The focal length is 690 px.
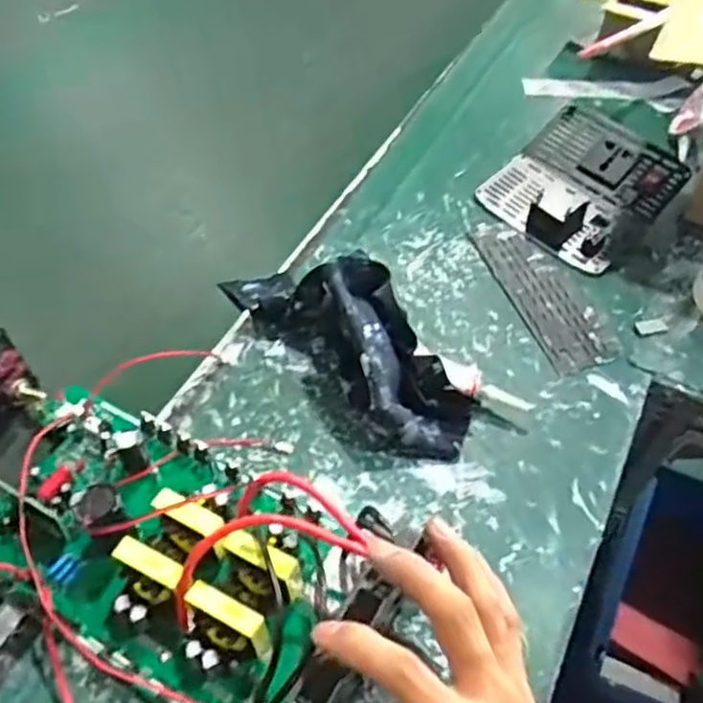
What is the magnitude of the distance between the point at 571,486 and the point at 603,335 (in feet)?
0.435

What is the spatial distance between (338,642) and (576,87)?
62.8cm

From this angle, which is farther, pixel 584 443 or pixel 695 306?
pixel 695 306

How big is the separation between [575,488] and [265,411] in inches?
8.21

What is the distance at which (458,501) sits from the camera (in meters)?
0.433

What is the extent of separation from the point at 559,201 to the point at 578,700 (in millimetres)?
725

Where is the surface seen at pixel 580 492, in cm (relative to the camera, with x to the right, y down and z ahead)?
(14.6, 9.0, 44.0)

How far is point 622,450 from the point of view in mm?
462

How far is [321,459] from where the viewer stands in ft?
1.468

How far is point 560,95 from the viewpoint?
0.723 m

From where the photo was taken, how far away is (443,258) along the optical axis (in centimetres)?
56.2

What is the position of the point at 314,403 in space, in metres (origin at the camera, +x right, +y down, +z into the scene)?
(-0.025, 0.036, 0.473)

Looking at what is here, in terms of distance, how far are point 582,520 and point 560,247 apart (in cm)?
24.4

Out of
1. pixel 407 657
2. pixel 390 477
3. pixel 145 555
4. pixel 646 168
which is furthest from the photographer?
pixel 646 168

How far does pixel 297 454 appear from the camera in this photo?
449 mm

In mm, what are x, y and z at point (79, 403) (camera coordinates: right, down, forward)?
(-182, 35, 462)

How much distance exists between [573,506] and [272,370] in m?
0.220

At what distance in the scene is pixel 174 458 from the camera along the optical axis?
0.444 meters

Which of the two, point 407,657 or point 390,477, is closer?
point 407,657

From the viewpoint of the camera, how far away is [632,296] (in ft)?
1.780

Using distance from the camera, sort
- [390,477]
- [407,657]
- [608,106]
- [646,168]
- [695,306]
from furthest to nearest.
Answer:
1. [608,106]
2. [646,168]
3. [695,306]
4. [390,477]
5. [407,657]

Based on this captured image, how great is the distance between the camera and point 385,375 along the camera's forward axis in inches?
17.23

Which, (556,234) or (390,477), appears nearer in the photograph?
(390,477)
